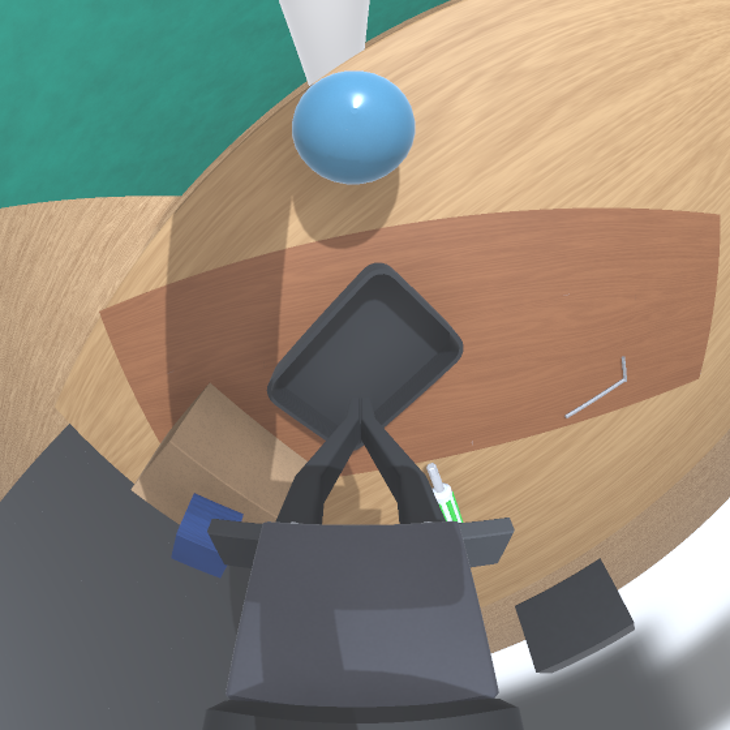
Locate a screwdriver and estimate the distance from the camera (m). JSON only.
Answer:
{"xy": [443, 496], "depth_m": 0.292}

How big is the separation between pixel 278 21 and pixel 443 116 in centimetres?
60.4

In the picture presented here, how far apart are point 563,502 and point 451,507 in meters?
0.170

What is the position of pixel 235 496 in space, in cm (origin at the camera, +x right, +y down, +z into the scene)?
(-8.6, 8.7, 20.4)

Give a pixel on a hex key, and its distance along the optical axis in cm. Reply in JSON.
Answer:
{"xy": [602, 393], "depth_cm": 27.3}

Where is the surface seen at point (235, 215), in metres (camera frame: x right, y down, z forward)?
(-0.087, -0.100, 0.201)

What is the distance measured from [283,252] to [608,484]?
1.469ft

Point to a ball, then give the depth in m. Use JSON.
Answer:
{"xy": [353, 127], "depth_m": 0.128}

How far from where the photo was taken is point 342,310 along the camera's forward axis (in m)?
0.231

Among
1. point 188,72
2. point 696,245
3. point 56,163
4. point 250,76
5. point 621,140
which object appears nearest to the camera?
point 621,140

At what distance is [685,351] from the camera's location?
0.261 m

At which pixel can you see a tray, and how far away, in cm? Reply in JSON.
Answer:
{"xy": [365, 353], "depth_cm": 24.5}

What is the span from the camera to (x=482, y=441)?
0.290 meters

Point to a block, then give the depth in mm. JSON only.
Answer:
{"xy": [197, 539], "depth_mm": 175}

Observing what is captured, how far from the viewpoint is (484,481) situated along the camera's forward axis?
1.030 ft

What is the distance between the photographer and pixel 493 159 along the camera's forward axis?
0.190 m

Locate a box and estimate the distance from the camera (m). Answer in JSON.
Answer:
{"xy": [219, 463], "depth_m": 0.207}

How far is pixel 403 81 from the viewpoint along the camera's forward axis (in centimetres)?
16.6

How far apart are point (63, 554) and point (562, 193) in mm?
710

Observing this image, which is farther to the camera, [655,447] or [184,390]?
[655,447]

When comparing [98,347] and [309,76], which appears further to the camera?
[309,76]

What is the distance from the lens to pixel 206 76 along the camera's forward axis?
0.446 m

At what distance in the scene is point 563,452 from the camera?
1.004 ft
